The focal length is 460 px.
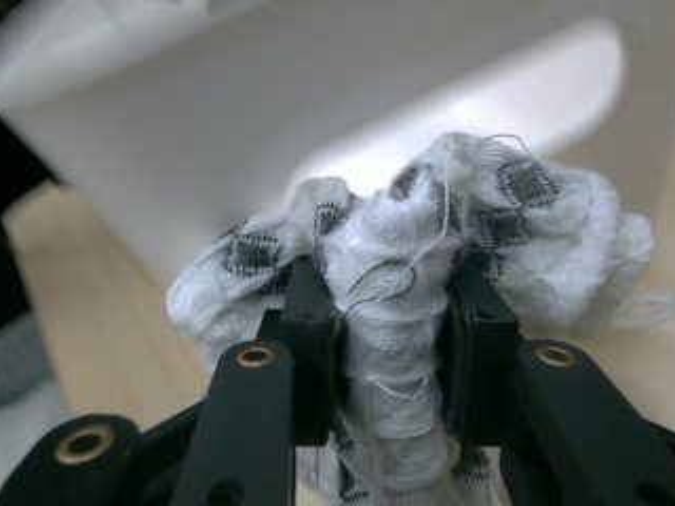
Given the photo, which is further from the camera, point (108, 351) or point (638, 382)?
point (108, 351)

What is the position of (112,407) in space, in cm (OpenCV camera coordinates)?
(-10.9, 7.5, 22.0)

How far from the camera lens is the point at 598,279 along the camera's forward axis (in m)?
0.085

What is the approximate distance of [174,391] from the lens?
0.215m

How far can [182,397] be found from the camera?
0.211 m

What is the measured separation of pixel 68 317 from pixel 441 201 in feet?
0.924

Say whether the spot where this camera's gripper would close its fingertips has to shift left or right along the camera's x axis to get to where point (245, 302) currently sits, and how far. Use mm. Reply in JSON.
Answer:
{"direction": "left", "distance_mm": 27}

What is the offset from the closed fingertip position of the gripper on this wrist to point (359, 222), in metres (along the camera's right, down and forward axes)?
(-0.005, -0.012, -0.032)

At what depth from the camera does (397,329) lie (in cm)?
7.7

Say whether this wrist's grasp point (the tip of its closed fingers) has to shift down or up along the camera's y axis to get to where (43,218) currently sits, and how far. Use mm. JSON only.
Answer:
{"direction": "up", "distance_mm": 37}

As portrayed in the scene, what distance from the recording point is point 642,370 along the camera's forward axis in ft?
0.502

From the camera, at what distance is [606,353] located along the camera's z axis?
0.527 ft

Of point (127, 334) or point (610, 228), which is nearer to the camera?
point (610, 228)

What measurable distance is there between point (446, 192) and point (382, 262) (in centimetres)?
1.6

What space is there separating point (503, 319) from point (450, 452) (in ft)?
0.103

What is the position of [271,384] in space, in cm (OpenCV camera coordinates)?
(-0.9, 1.8, 6.2)

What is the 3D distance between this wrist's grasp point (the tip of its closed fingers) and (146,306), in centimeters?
19.6

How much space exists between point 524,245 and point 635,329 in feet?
0.346

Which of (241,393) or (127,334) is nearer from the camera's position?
(241,393)

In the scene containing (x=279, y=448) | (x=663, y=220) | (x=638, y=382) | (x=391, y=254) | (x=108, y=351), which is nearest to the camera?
(x=279, y=448)

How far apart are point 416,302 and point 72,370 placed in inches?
9.43

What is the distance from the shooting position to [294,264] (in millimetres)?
91

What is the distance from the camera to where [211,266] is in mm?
93

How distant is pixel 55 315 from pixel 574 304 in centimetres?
30.5

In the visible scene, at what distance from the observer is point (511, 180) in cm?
8.8

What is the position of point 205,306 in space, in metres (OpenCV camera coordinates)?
(-0.027, 0.011, 0.094)

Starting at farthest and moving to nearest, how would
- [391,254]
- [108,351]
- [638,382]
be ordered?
[108,351] > [638,382] > [391,254]
